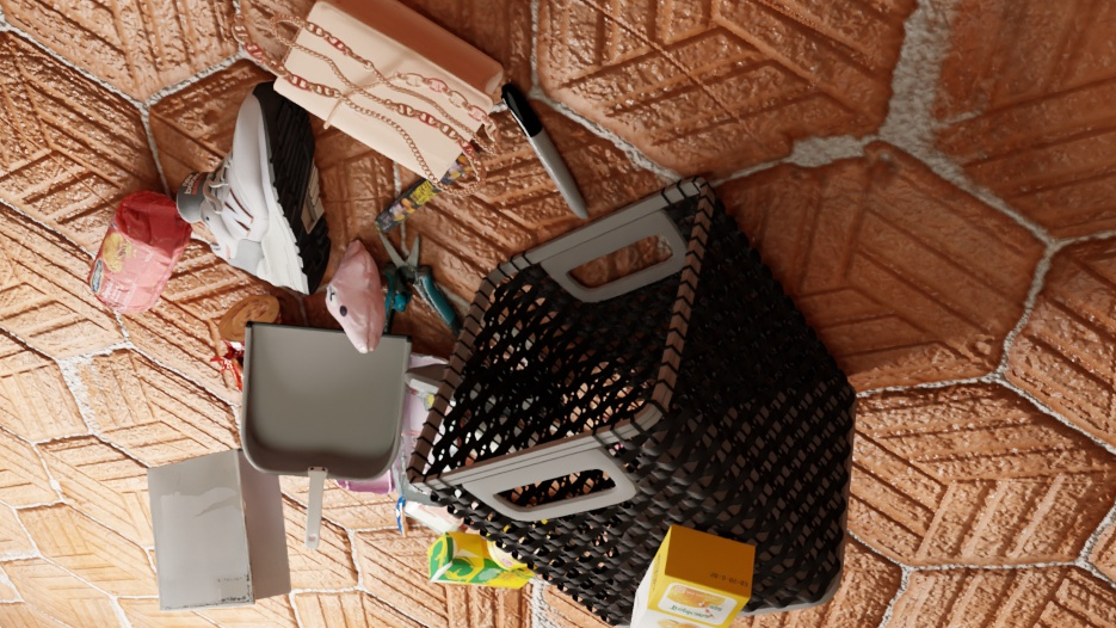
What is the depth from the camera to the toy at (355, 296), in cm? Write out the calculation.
Edge pixels: (358, 240), (358, 351)
True span parallel to the image plane: about 10.7 cm
Apparent span = 351 - 240 = 111 px
Focal length: about 1100 px
Distance from the camera = focal length * true span / apparent span = 1100 * 10.7 / 111 = 106.0 cm
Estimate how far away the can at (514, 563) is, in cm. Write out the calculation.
Edge pixels: (497, 564), (571, 500)
True span parallel to the image plane: about 10.8 cm
Apparent span = sqrt((571 - 497)^2 + (564 - 500)^2) = 98 px
Distance from the camera = focal length * true span / apparent span = 1100 * 10.8 / 98 = 121.2 cm
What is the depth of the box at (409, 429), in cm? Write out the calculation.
Edge pixels: (441, 359), (362, 493)
True span parallel to the image plane: about 16.5 cm
Apparent span = sqrt((441 - 362)^2 + (493 - 359)^2) = 156 px
Distance from the camera = focal length * true span / apparent span = 1100 * 16.5 / 156 = 116.3 cm
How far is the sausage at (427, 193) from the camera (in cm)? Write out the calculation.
Edge pixels: (375, 224), (470, 163)
True span parallel to the image plane: about 9.9 cm
Apparent span = sqrt((470 - 375)^2 + (224 - 163)^2) = 113 px
Distance from the camera = focal length * true span / apparent span = 1100 * 9.9 / 113 = 96.4 cm
